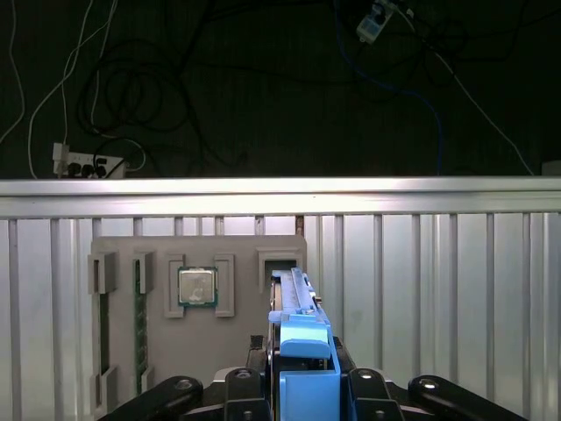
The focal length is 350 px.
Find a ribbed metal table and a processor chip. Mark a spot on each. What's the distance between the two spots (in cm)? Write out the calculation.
Ribbed metal table: at (438, 307), depth ≈ 35.6 cm
Processor chip: at (197, 286), depth ≈ 32.0 cm
Gap in the image plane ≈ 24.2 cm
Depth gap = 35.6 - 32.0 = 3.6 cm
Straight-line distance = √(gap in the image plane² + depth gap²) = √(24.2² + 3.6²) = 24.5 cm
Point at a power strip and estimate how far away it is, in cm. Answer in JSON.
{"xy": [86, 161], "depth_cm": 114.2}
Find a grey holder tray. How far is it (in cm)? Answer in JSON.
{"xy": [237, 352], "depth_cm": 33.3}
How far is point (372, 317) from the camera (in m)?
0.352
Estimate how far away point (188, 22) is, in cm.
114.7
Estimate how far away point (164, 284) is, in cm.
32.2
